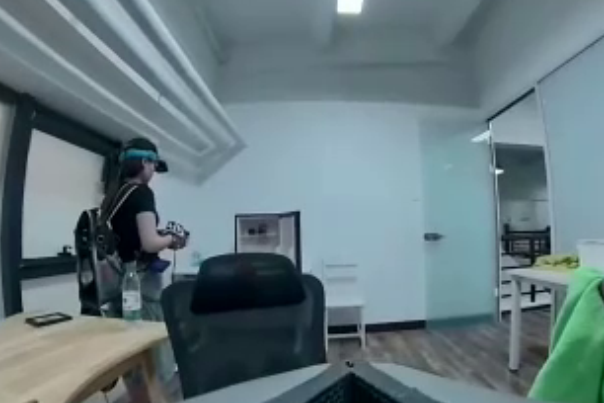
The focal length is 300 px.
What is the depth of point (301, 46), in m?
3.111
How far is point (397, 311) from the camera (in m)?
3.028
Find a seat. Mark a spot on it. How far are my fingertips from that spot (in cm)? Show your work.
Where the fingertips would meet: pixel (368, 359), depth ≈ 11.0 cm
Seat: pixel (245, 321), depth ≈ 86.1 cm
Ahead = object depth - fingertip depth = 86.1 - 11.0 = 75.1 cm
Right of the fingertips ≈ -32.2 cm
Down from the fingertips ≈ 24.7 cm
Total distance = sqrt(ahead^2 + right^2 + down^2) = sqrt(75.1^2 + (-32.2)^2 + 24.7^2) = 85.4 cm
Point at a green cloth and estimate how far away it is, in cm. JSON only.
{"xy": [597, 366], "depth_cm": 18.6}
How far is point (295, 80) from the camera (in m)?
3.086
